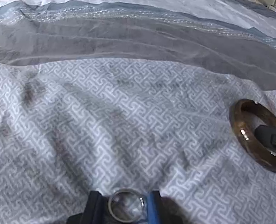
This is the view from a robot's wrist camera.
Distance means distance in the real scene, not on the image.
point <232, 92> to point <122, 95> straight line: 4.1 inches
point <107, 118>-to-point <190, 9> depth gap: 11.9 inches
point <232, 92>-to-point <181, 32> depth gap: 4.0 inches
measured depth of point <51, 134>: 4.9 inches
